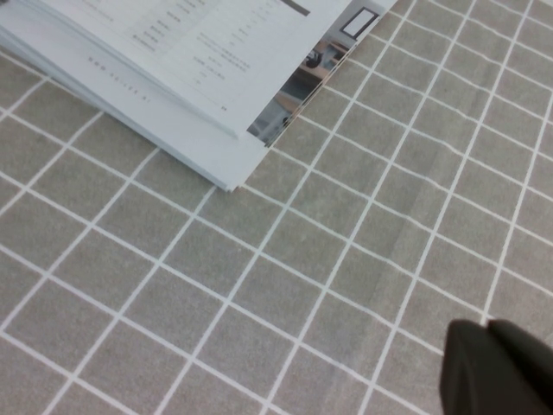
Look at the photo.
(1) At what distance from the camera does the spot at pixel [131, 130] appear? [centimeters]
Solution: 35.7 cm.
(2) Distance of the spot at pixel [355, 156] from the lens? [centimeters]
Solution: 38.3 cm.
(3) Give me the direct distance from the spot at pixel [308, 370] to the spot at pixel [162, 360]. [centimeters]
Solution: 8.3 cm.
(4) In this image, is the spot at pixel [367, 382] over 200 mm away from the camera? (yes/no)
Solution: Yes.
